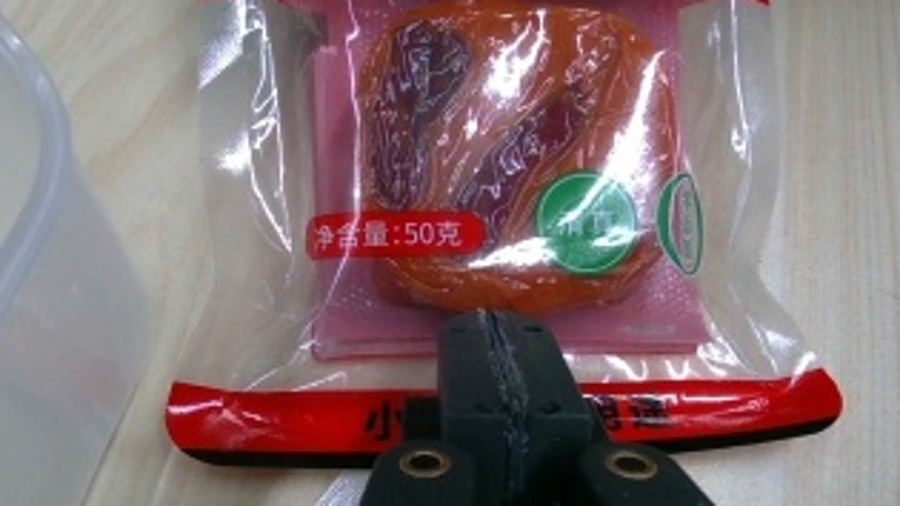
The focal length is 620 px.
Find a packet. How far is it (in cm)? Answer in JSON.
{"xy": [490, 147], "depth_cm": 9.5}
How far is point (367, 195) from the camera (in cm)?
9.4
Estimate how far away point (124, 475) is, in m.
0.106
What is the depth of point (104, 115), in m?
0.141
